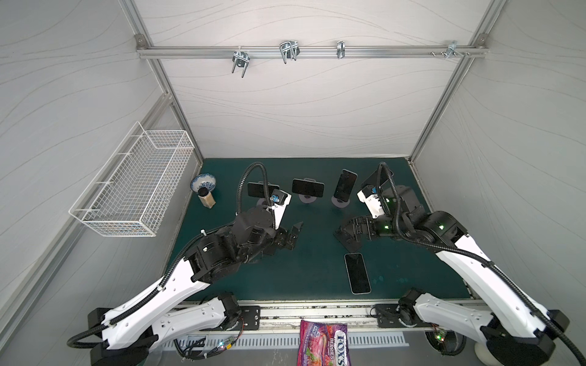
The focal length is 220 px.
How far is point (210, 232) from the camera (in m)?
0.49
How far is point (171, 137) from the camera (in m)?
0.79
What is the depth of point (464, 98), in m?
0.91
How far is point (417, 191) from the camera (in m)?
1.12
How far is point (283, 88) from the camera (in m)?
0.96
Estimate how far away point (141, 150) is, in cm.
75.6
